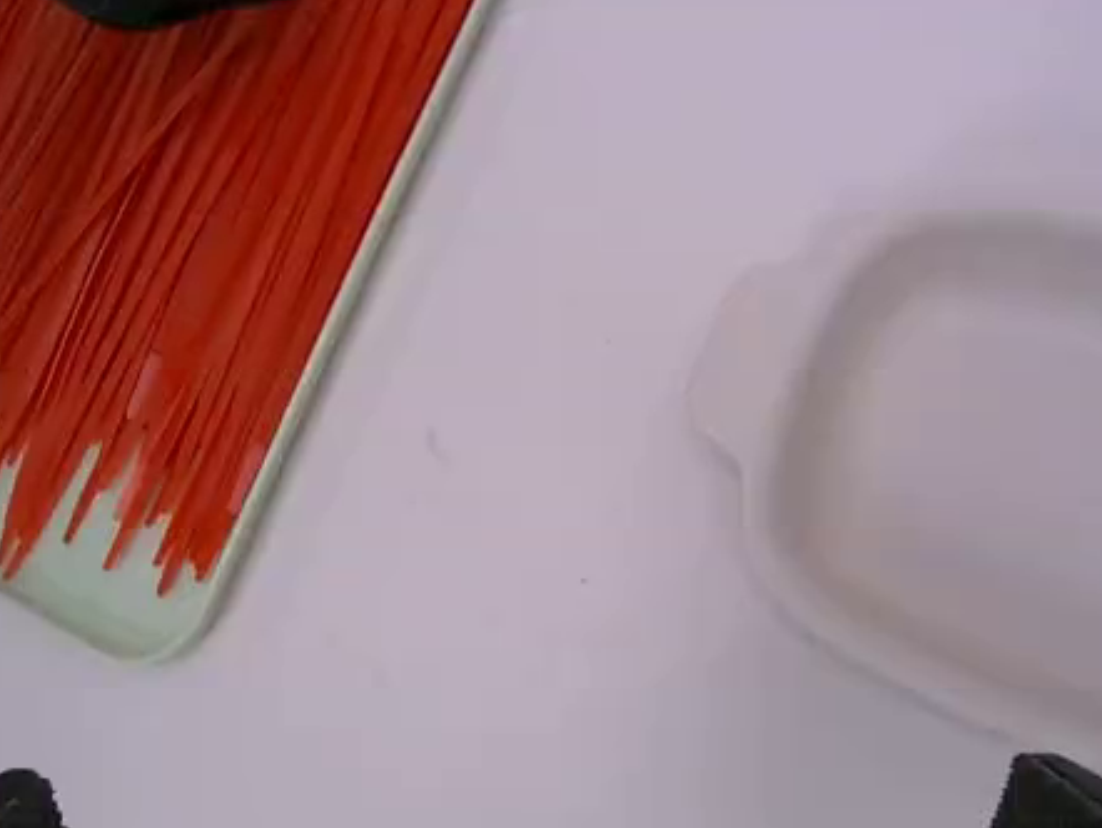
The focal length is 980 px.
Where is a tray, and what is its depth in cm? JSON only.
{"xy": [98, 599], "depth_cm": 37.6}
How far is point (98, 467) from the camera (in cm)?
38.3
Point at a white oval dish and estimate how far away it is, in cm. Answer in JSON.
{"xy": [1068, 500], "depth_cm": 29.5}
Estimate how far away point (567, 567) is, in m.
0.33
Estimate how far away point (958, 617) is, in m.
0.30
